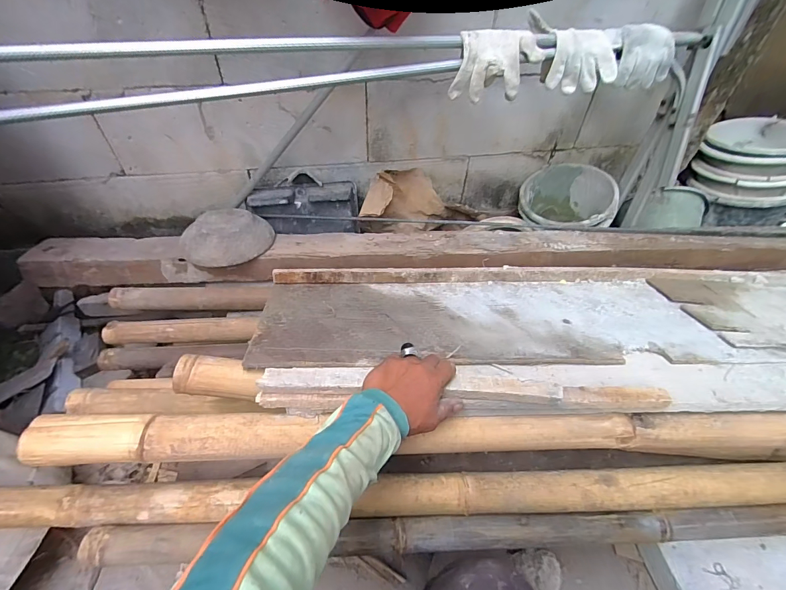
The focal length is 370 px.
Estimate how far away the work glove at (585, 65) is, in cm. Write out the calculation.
Opposite edges: (546, 74), (617, 73)
Physical span ≈ 13.9 cm
Span in the image = √((617 - 546)² + (74 - 73)²) = 71 px
Distance = focal length · physical span / span in the image = 370 · 13.9 / 71 = 72.4 cm
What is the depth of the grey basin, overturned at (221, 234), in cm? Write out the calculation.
Opposite edges: (179, 243), (275, 232)
Physical span ≈ 22.3 cm
Span in the image = √((275 - 179)² + (243 - 232)²) = 97 px
Distance = focal length · physical span / span in the image = 370 · 22.3 / 97 = 85.1 cm
